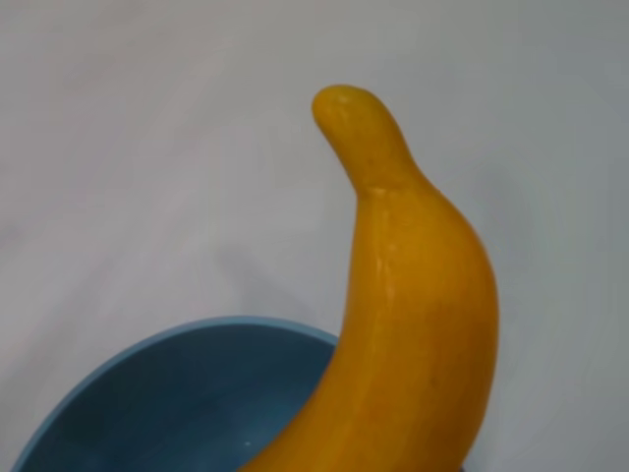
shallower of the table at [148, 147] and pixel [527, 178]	pixel [527, 178]
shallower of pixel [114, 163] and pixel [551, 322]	pixel [551, 322]
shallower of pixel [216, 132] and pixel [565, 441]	pixel [565, 441]
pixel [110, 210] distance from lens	0.348m
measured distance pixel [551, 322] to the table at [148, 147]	0.248m
